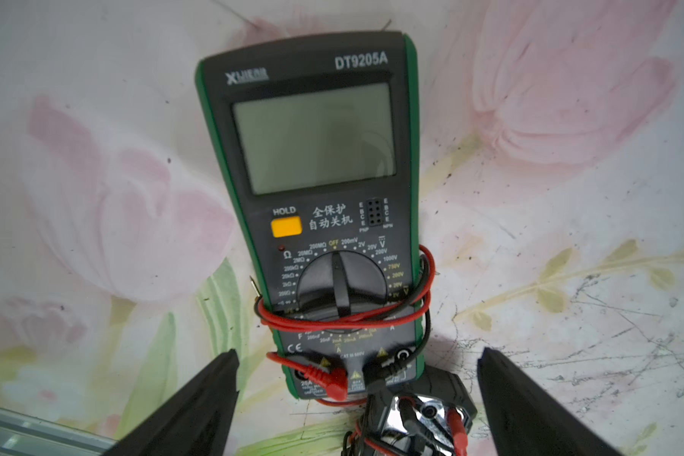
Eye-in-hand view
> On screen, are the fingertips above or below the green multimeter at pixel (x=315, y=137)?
Below.
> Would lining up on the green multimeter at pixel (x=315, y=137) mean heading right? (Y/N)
N.
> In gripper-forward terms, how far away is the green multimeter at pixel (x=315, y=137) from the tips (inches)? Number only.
1.8
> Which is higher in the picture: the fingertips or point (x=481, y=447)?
The fingertips.
